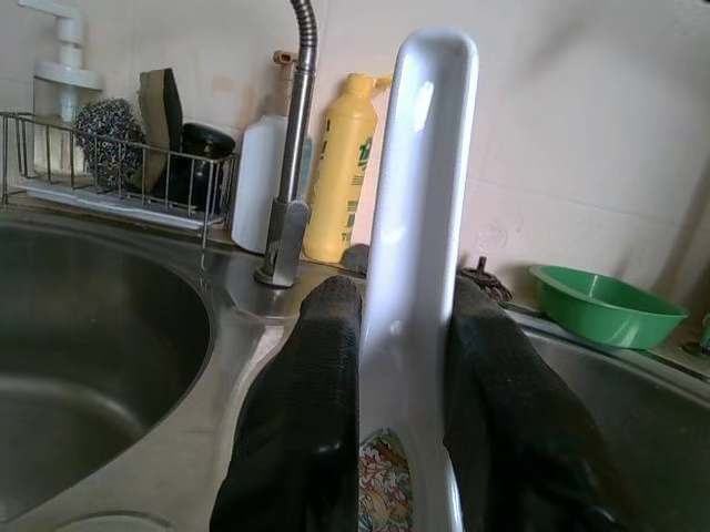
Prompt: Report the point-to-point distance between the spot at (422,336) and the yellow plastic bottle located at (335,166). Tell me briefly.
Response: Just about 37.0 centimetres.

Prompt: Who's farther from the camera here, the yellow plastic bottle located at (335,166) or the spot at (422,336)? Tell me briefly.
Response: Farther: the yellow plastic bottle located at (335,166)

Prompt: Quick check: how far is the spot at (300,223) from the white ceramic spoon located at (416,221)? Answer in a sentence.
Response: I get 26.4 centimetres.

Prompt: Quick sanity check: the white ceramic spoon located at (416,221) more than 12 centimetres out from the camera? Reply YES or NO.
Response: NO

Prompt: Can you tell how far the spot at (161,461) is from the camera? Tell me briefly.
Response: Depth: 17.7 centimetres.

Prompt: What is the distance between the camera and the spot at (300,223)? Tell me briefly.
Response: Roughly 34.7 centimetres.

Prompt: Measure how far the spot at (37,438) and the spot at (104,394) are from each other. Answer in a sentence.
Response: I get 5.8 centimetres.

Prompt: Please tell me the depth of the spot at (104,394) as seen from the camera. Tell me briefly.
Response: Depth: 41.3 centimetres.

